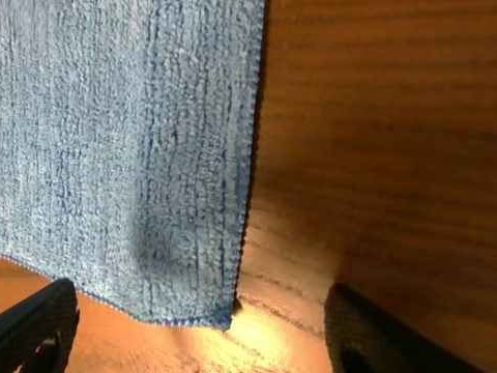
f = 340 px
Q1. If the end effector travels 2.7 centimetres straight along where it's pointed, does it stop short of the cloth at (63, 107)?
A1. yes

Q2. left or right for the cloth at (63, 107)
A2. left

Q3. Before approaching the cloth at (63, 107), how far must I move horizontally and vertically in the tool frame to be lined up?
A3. left: 5.3 centimetres, up: 4.5 centimetres

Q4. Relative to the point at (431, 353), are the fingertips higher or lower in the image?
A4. higher

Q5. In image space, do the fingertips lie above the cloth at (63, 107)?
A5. no

